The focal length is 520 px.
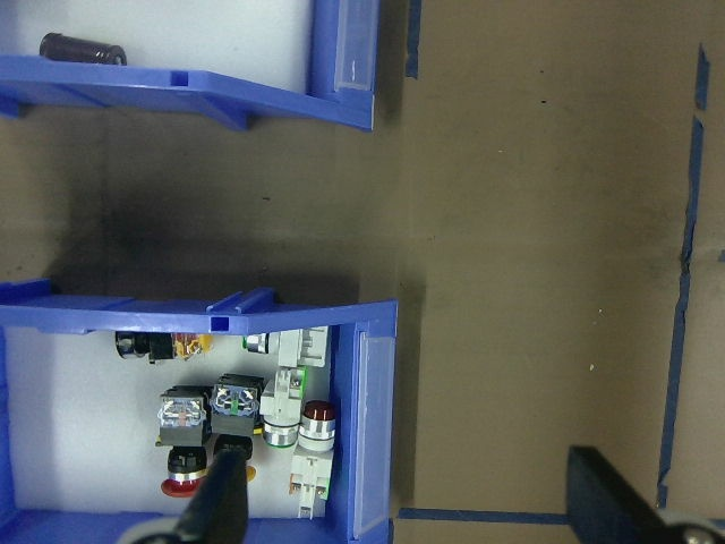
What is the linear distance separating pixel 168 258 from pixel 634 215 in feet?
1.270

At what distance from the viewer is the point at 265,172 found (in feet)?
1.401

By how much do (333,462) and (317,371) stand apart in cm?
7.2

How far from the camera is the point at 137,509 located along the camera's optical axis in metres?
0.430

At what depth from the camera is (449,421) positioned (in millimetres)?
450

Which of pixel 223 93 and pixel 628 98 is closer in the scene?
pixel 223 93

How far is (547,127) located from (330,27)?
0.621ft

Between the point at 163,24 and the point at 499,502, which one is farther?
the point at 499,502

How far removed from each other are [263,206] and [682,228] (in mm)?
346

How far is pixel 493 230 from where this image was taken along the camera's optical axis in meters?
0.433

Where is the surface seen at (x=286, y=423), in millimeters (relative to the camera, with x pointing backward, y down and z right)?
(-395, 115, -61)

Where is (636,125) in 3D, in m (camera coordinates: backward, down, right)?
(-0.423, -0.118, 0.217)

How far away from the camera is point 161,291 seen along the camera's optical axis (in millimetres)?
438

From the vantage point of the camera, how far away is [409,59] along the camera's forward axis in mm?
416

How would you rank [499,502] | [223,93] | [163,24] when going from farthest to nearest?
[499,502] > [163,24] > [223,93]

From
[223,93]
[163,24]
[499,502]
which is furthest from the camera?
[499,502]

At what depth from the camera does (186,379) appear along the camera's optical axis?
42.0cm

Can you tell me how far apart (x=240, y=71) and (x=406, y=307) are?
22.7 cm

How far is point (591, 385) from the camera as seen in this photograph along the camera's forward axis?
0.446 metres

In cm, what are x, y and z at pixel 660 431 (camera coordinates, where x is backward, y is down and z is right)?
(-45.0, 13.8, 25.3)

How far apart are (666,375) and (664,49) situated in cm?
26.8

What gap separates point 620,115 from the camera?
0.422m

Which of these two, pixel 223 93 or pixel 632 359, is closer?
pixel 223 93
